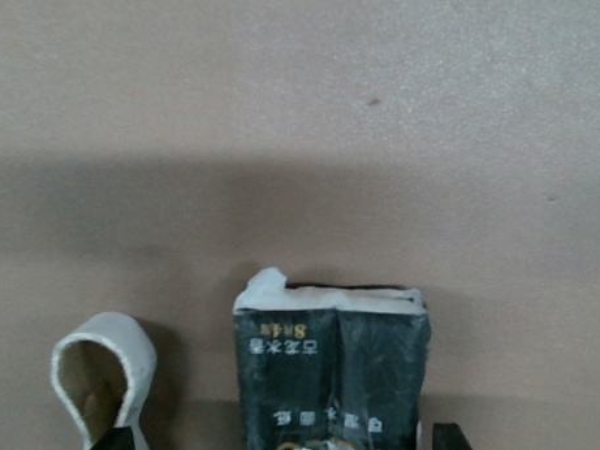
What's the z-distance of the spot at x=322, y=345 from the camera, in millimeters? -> ~127mm.
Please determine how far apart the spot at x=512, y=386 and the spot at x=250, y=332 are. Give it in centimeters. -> ~8.9cm.
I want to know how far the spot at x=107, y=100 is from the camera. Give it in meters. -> ~0.150m.
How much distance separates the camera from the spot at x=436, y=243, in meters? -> ~0.150m.
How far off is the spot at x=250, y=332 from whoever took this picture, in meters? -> ~0.127m.
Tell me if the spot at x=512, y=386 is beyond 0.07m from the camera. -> Yes.
